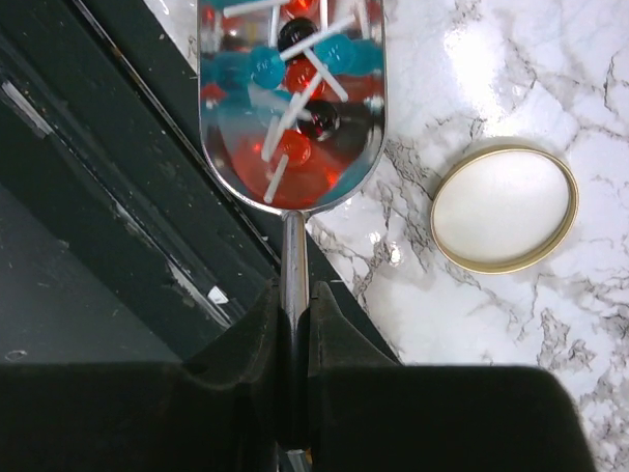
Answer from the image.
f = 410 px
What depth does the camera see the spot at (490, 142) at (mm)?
About 237 millimeters.
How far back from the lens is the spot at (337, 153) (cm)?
About 12.8 centimeters.
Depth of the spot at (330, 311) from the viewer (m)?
About 0.109 meters.
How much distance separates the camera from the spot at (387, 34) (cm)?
About 21.5 centimeters.
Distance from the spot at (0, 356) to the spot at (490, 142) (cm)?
About 43.9 centimeters.
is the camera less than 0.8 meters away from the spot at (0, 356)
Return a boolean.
True
